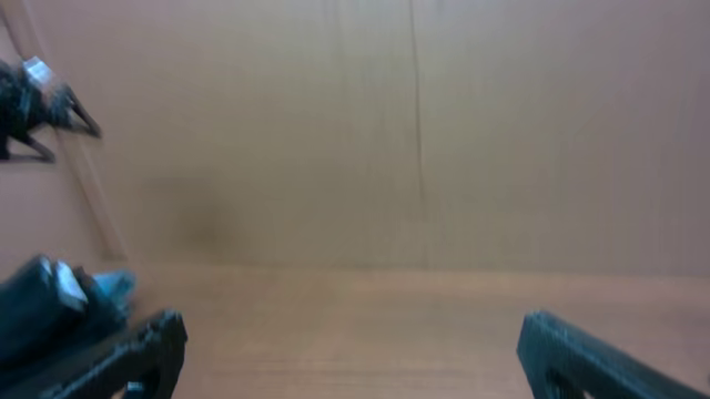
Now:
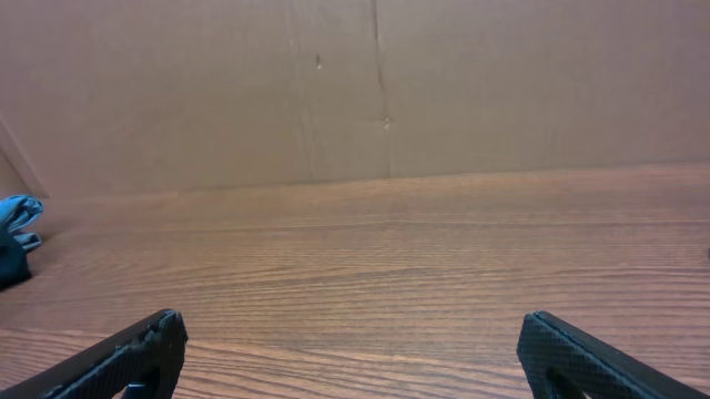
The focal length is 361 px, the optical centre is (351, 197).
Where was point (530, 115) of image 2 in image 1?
[551, 224]
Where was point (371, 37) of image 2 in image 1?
[413, 154]
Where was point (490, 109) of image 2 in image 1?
[515, 217]
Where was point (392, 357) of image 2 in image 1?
out of view
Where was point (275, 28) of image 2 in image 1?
[334, 143]
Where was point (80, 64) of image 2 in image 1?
[172, 160]
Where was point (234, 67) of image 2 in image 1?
[297, 170]
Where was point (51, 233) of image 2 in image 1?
[137, 300]
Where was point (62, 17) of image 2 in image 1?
[165, 126]
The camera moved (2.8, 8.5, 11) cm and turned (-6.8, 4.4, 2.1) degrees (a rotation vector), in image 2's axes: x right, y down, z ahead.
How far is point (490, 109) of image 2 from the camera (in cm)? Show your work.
Same point in image 1: (515, 217)
Lens distortion: small
Corrected for the turn = (515, 217) rotated by (6.8, -4.4, -2.1) degrees = (483, 169)
Disparity in y = 169 − 109 = 60 px
Pixels from centre = 169 − 197 = -28 px
Depth = (focal length × move down − pixels from centre × move ahead) ÷ disparity = (361 × 8.5 − (-28) × 11) ÷ 60 = (3068.5 − (-308)) ÷ 60 = 3376.5 ÷ 60 = 56.3 cm
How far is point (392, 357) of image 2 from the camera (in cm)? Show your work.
Same point in image 1: out of view, so can't triangulate
Depth by eye ≈ 30.3 cm
